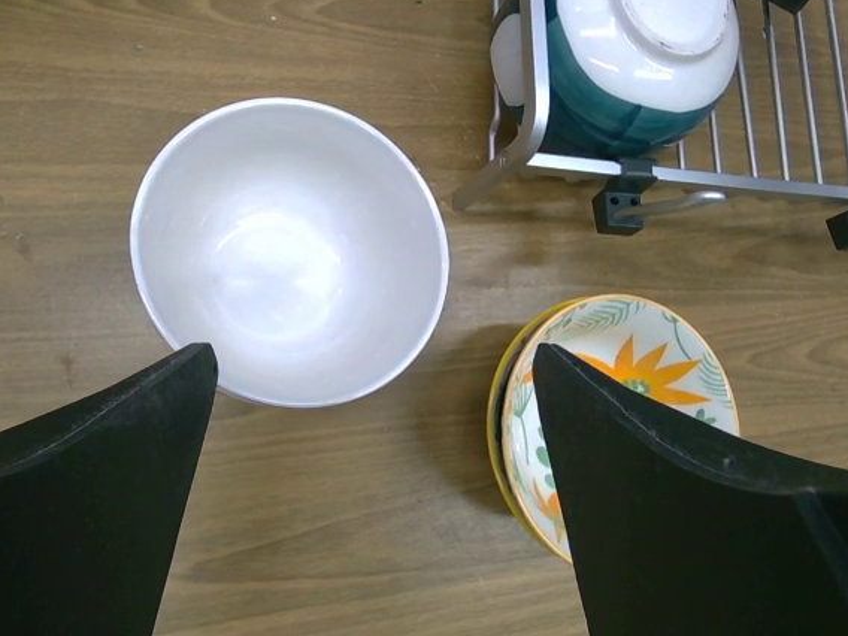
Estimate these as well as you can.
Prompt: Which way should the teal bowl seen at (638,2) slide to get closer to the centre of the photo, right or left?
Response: Left.

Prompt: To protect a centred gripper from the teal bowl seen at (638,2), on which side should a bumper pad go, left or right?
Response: Right.

